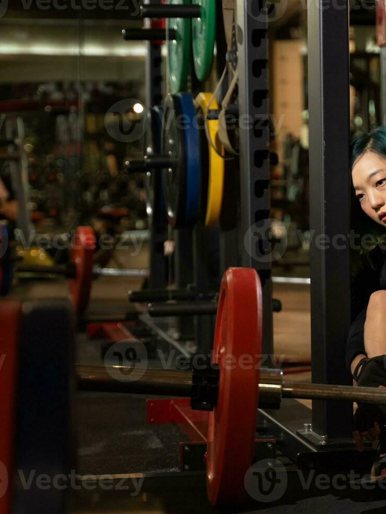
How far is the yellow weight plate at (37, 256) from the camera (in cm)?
569.9
